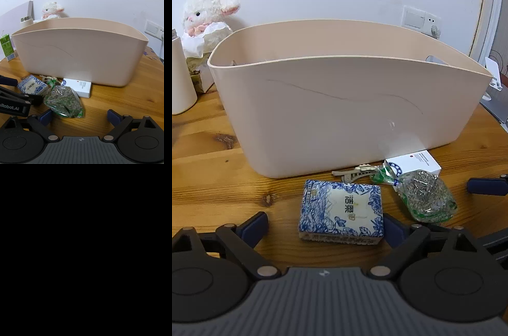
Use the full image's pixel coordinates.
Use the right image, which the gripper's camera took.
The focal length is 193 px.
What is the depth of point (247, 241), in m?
0.107
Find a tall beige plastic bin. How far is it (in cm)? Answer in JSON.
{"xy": [337, 108], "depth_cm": 12.2}
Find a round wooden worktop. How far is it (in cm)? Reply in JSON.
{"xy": [195, 186], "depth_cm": 17.4}
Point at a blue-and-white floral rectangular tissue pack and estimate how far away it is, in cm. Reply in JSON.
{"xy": [341, 211], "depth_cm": 13.8}
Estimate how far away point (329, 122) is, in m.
0.131
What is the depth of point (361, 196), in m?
0.146
